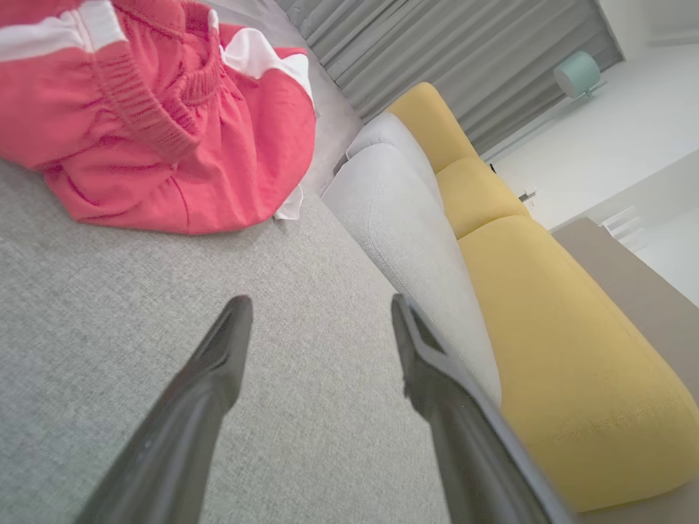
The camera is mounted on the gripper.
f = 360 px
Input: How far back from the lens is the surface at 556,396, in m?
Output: 0.825 meters
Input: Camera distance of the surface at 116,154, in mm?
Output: 149 millimeters
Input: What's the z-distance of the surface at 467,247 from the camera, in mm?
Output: 1639 millimeters
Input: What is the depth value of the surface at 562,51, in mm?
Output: 3180 millimeters
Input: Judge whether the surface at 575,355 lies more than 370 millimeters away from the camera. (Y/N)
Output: Y
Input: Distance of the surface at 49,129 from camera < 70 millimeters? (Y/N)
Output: N
